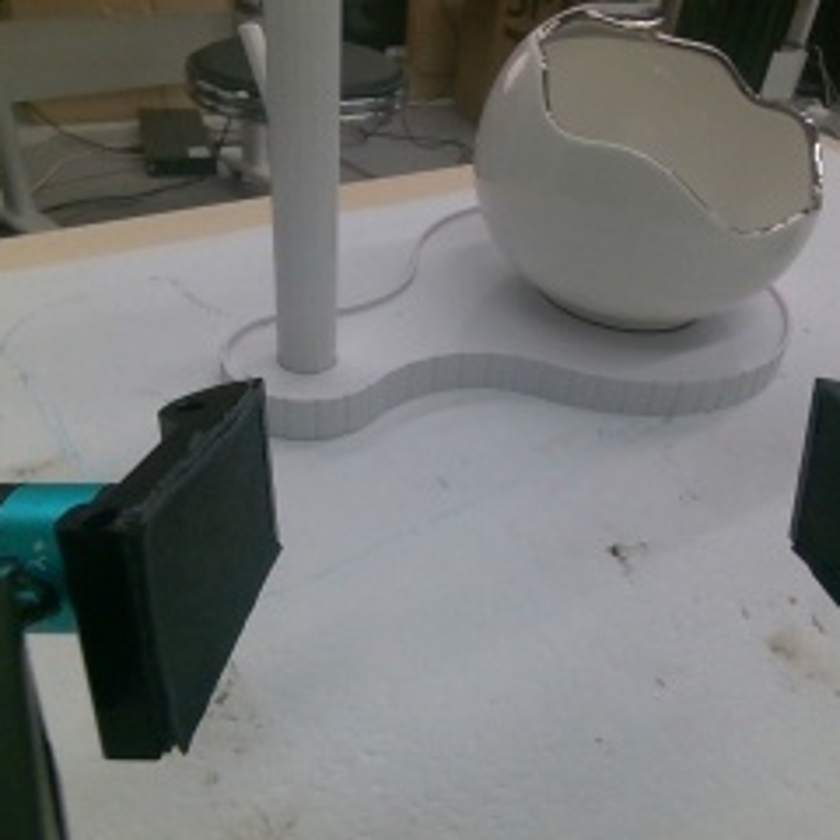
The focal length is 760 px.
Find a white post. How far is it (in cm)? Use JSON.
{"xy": [313, 271], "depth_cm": 23.8}
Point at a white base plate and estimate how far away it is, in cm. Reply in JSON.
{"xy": [470, 330], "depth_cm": 29.3}
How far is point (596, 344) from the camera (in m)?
0.297
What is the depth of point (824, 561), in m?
0.100
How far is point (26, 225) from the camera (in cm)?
154.4
